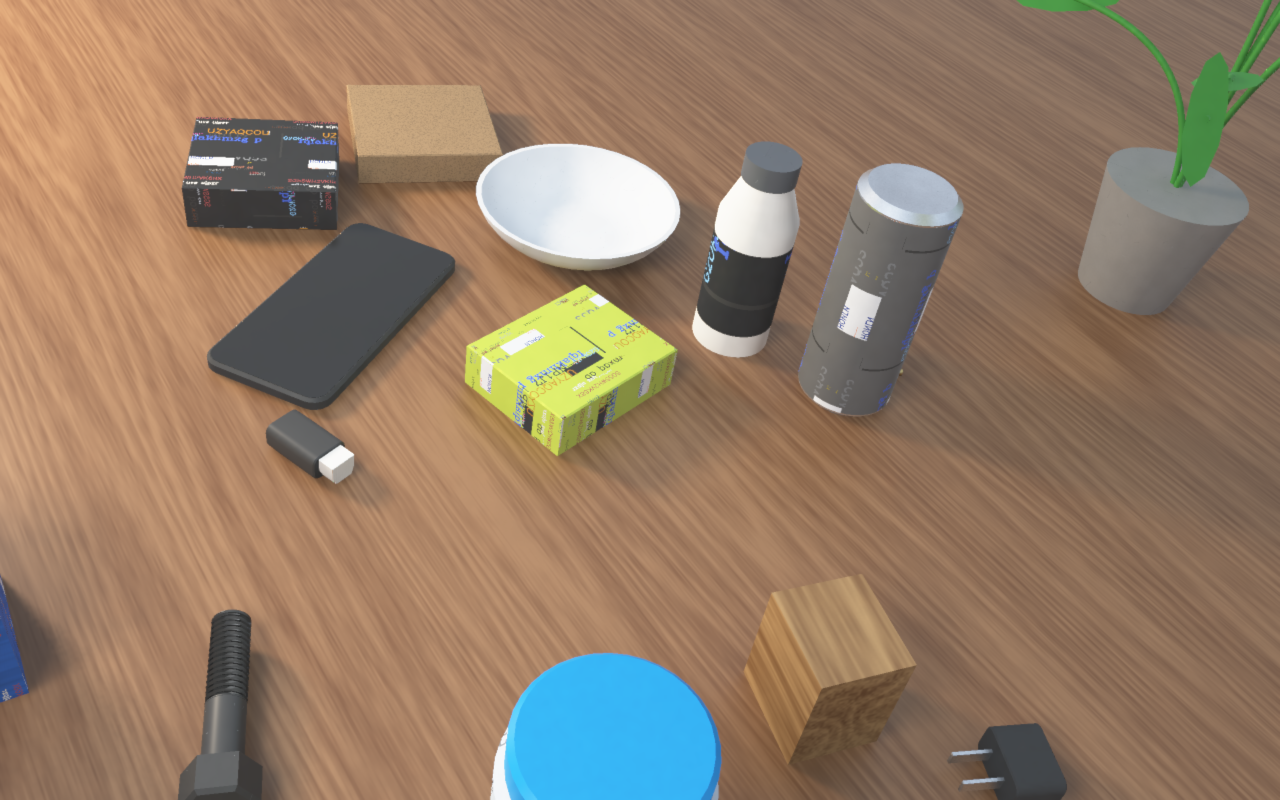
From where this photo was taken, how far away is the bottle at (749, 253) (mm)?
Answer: 613 mm
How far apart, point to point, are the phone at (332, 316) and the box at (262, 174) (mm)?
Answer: 117 mm
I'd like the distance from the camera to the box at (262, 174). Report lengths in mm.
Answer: 678 mm
